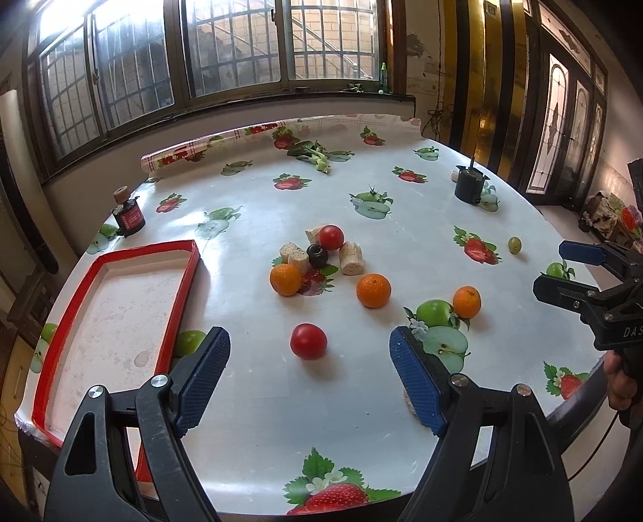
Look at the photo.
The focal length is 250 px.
What width must the gripper clear to close on the red fruit near column 308, row 340? (Unit: centimetres) Round it. 3 centimetres
How distant is the dark fruit near column 318, row 254 from the red-rimmed tray near column 183, row 281? (Unit: centimetres) Round it. 16 centimetres
Do you think the red fruit near column 308, row 340 or the small green fruit near column 515, row 244 is closer to the camera? The red fruit
